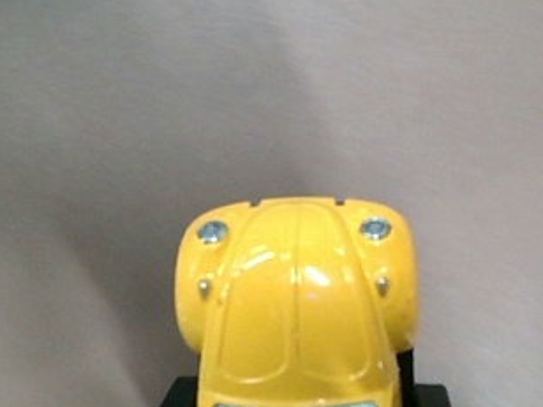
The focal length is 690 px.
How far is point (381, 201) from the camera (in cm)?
19.8
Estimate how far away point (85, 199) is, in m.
0.188
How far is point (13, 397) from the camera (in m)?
0.193
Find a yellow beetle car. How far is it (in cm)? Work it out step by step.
Position in the image: (295, 288)
Edge pixels: (197, 400), (400, 398)
Span in the image = √((400 − 197)² + (400 − 398)²) = 203 px
Real span ≈ 3.8 cm
Distance from the camera = focal length × real span / span in the image = 690 × 3.8 / 203 = 12.9 cm
